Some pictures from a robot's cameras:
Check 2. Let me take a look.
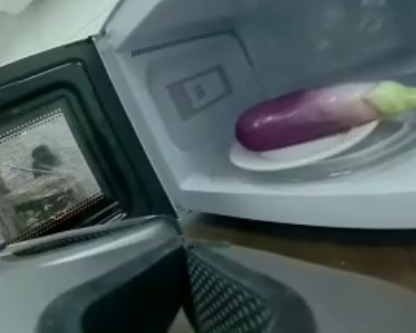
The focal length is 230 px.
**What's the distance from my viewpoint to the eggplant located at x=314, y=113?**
17.1 cm.

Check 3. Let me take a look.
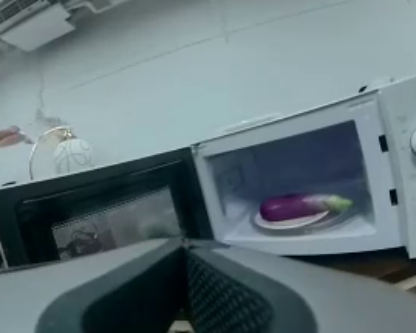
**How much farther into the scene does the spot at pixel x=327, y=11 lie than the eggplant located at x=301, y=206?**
175.4 cm.

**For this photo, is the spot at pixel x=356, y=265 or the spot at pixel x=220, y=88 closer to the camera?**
The spot at pixel x=356, y=265.

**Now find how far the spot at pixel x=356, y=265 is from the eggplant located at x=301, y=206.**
13.5 cm.

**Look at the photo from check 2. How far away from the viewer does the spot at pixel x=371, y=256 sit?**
14.5 cm.

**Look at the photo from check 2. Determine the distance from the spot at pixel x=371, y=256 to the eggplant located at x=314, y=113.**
11.0 cm.

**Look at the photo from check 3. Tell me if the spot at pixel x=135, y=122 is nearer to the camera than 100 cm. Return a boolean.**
False

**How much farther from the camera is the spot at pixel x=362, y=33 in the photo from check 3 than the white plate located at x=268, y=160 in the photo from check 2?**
195.3 cm.

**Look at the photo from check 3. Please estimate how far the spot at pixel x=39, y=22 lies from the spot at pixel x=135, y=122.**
175.7 cm.

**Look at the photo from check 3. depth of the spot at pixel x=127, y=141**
264.8 cm.

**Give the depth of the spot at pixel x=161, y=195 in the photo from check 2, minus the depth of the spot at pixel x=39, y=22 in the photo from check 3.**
-175.4 cm.

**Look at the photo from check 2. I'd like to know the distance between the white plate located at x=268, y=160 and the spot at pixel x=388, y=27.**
27.7 cm.

